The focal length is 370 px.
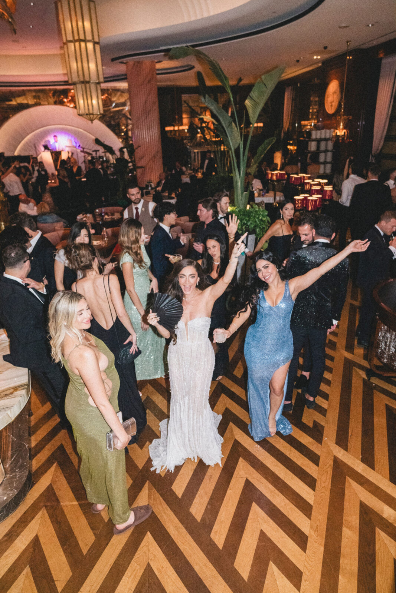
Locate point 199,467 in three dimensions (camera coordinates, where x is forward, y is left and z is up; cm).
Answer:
(298, -1, -138)

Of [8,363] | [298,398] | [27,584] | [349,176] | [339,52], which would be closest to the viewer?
[27,584]

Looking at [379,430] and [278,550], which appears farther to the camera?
[379,430]

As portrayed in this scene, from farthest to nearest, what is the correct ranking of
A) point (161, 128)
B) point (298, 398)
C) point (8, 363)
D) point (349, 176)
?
point (161, 128), point (349, 176), point (298, 398), point (8, 363)

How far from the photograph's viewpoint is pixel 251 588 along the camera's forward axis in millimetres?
2152

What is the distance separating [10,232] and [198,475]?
2.67m

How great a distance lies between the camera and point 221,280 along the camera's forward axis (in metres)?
2.55

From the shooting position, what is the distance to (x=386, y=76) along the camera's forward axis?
8.91 metres

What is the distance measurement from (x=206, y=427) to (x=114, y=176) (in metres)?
9.93

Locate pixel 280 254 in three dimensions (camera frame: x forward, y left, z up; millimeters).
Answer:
(4789, -1066, 542)

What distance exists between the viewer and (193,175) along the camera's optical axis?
12.1 meters

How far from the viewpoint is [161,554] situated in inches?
92.5

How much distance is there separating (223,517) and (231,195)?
6294mm

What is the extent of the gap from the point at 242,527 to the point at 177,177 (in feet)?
31.6

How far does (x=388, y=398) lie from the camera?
12.0ft

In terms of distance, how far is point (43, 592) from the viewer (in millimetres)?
2176

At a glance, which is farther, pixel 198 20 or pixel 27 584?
pixel 198 20

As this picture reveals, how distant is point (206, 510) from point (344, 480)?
1.07 metres

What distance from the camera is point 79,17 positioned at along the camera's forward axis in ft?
15.8

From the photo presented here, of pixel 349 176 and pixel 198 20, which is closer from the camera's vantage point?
pixel 198 20

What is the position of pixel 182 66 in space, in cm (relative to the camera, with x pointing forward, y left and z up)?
(1168, 51, 729)

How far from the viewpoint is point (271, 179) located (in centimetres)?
715

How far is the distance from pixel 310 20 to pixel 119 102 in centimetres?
1364
